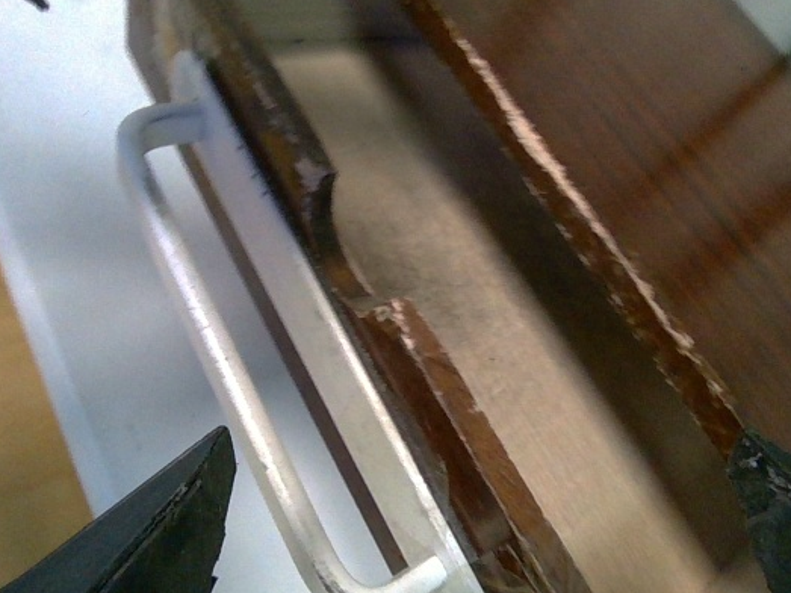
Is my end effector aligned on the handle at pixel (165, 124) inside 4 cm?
No
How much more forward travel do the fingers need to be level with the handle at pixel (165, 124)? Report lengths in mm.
Approximately 119 mm
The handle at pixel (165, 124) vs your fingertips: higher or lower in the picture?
Higher
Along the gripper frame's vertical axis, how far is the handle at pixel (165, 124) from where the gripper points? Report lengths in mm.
Up 25 mm
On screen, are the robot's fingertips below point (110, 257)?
Yes
